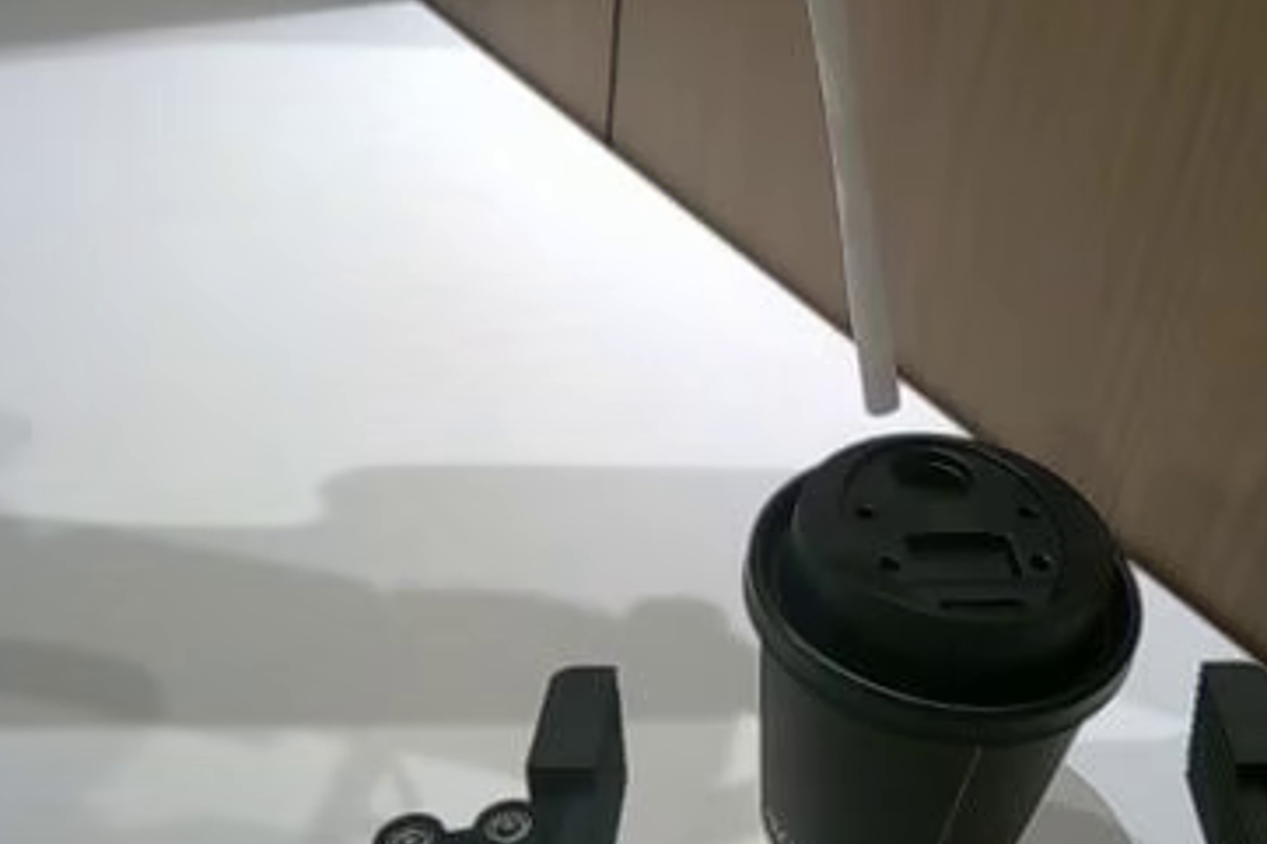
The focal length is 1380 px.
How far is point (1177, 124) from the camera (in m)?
0.415
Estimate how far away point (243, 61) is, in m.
0.709
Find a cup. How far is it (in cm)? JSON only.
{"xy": [943, 611], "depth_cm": 28.4}
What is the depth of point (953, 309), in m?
0.521
